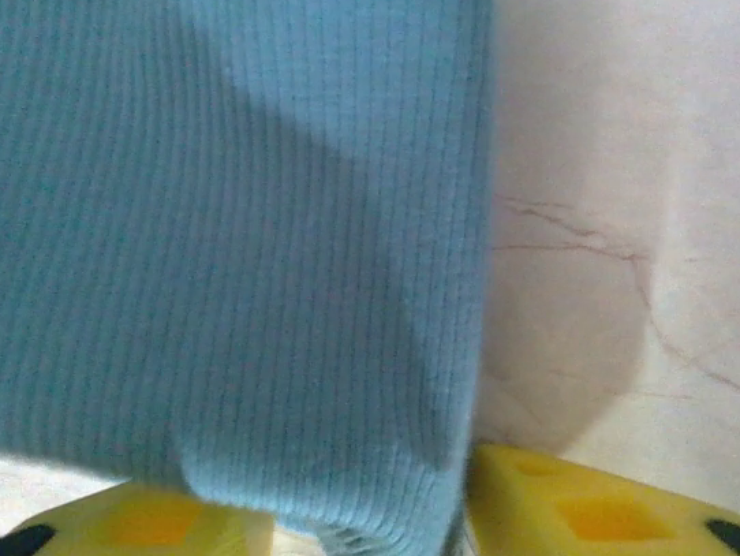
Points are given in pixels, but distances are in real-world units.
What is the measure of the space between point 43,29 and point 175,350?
46mm

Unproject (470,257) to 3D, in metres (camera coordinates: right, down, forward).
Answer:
(0.013, -0.003, 0.069)

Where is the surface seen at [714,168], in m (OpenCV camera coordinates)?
(0.044, -0.014, 0.068)

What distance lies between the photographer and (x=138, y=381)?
0.06 meters

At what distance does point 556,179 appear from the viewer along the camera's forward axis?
0.07 metres

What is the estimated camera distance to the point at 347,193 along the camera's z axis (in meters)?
0.07

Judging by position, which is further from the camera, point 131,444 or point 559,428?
point 559,428

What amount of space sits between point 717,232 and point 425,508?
0.05 m

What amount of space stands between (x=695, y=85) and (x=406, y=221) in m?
0.04

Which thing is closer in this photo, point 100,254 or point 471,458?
point 100,254

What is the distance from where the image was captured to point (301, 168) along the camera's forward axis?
0.07m

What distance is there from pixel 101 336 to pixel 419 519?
4.6 centimetres

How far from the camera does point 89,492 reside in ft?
0.36

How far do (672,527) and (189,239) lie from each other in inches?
2.63

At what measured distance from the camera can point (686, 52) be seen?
0.209 feet

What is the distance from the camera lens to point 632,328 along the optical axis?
0.252 ft

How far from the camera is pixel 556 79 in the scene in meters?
0.07

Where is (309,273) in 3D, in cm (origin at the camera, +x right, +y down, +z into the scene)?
(-0.8, -0.1, 6.7)

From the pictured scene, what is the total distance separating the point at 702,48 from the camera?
0.208 ft

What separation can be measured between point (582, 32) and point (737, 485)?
0.07 m
